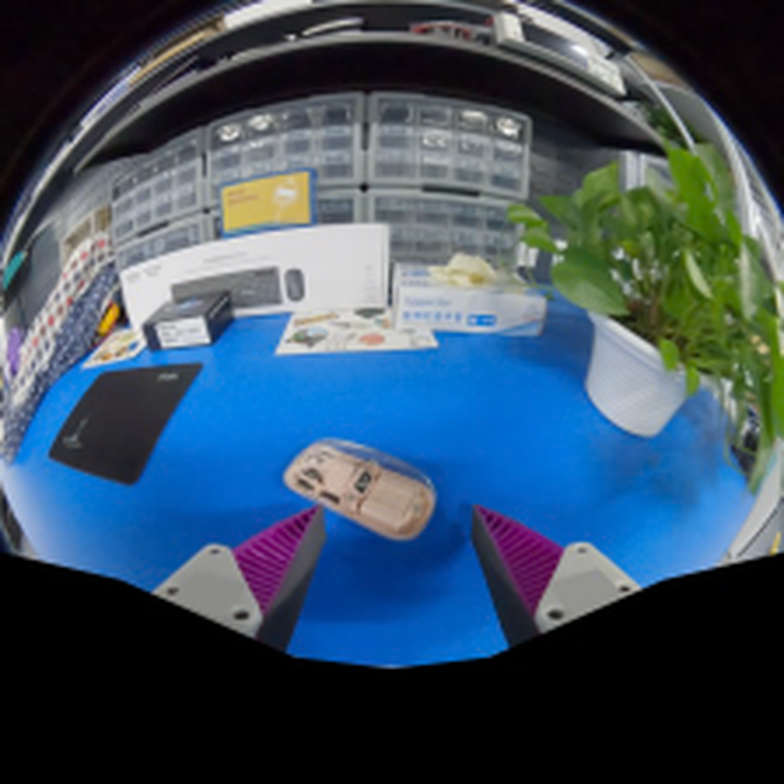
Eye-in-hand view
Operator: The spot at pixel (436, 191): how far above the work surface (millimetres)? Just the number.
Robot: 198
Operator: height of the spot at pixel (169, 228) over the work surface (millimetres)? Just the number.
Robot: 191
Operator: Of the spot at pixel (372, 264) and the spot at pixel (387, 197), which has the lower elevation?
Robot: spot at pixel (372, 264)
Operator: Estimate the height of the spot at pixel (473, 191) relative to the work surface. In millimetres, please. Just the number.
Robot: 205
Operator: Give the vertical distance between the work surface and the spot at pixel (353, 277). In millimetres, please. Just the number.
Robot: 59
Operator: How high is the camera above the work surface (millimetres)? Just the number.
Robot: 194
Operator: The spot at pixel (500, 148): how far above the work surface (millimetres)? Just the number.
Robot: 300
